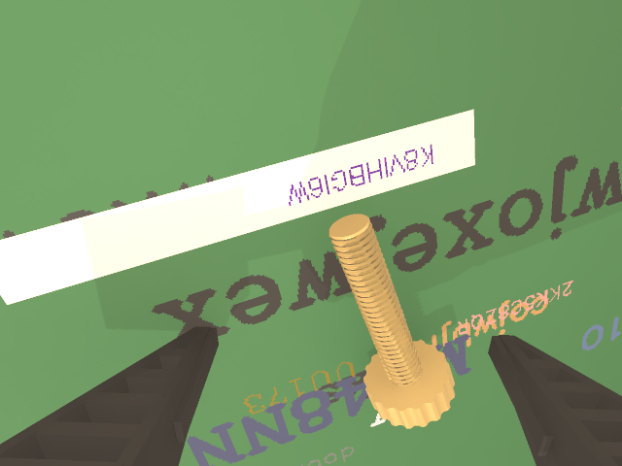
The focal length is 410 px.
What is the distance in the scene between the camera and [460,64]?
0.317 feet

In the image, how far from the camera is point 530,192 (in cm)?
11.7

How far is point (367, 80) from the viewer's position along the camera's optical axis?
3.64 inches

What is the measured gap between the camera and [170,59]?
81 millimetres

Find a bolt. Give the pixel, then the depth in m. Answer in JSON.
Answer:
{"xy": [376, 297], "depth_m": 0.096}

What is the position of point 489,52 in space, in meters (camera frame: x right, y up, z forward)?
(0.042, 0.042, 0.098)

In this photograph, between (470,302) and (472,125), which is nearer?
(472,125)

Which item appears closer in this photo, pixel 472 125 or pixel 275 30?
pixel 275 30

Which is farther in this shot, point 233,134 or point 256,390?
point 256,390

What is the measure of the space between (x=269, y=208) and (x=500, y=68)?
65mm

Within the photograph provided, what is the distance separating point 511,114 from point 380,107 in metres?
0.036

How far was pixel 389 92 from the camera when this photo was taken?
0.095 m

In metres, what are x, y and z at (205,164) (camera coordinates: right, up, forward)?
(-0.023, 0.015, 0.090)

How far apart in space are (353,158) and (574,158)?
6.7cm

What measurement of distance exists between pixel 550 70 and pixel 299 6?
66 millimetres

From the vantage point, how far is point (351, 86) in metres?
0.092

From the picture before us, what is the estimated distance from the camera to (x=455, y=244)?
4.61 inches

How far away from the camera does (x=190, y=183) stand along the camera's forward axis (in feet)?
0.299
